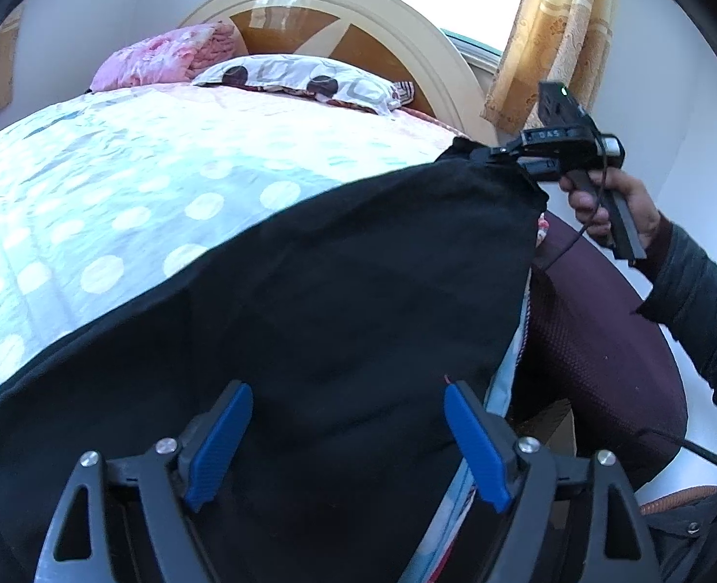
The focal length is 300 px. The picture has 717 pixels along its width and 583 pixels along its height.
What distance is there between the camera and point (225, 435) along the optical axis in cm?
7.9

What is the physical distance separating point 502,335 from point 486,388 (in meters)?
0.034

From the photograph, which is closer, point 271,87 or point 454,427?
point 454,427

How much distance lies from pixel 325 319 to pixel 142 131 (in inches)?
17.42

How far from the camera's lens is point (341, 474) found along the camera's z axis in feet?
0.324

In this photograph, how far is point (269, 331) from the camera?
12.8 centimetres

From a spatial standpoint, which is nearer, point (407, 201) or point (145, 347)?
point (145, 347)

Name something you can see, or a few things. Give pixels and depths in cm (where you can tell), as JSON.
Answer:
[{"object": "curved headboard", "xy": [356, 27]}, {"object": "dark maroon round seat", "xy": [599, 353], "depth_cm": 22.3}]

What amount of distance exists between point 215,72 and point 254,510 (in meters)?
0.970

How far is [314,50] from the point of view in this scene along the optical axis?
84.7 cm

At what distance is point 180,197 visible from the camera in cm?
19.9

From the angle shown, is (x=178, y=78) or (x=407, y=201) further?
(x=178, y=78)

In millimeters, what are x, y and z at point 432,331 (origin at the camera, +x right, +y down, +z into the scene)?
(38, 20, 149)

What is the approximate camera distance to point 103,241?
0.482 feet

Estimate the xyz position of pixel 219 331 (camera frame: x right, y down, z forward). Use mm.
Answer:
(-61, 17, 120)

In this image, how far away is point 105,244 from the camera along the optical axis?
146 mm

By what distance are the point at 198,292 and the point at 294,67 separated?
0.785 m

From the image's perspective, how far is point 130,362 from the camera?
95 millimetres
